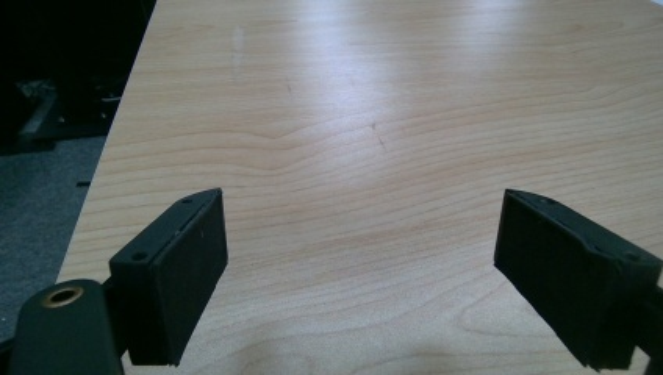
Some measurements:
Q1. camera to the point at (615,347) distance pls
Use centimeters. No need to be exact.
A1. 6 centimeters

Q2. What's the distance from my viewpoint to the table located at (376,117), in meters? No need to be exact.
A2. 0.20 meters

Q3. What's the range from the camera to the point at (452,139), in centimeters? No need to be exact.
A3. 19 centimeters

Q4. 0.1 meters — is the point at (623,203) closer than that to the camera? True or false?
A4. false

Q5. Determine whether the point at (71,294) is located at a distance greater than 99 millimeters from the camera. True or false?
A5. false

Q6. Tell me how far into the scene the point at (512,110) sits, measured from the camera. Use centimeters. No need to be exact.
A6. 21 centimeters

